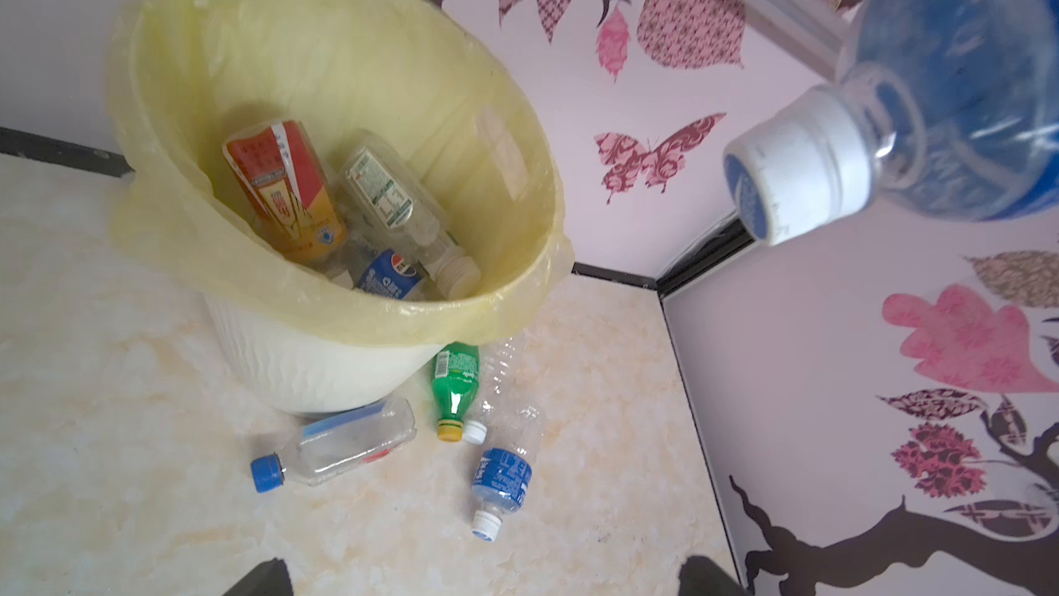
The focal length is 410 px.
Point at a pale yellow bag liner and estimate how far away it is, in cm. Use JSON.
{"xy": [217, 65], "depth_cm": 28.4}
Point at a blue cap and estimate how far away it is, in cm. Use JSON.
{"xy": [266, 468], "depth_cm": 38.7}
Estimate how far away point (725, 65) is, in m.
0.493
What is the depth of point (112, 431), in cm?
37.7
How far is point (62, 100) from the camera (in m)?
0.421
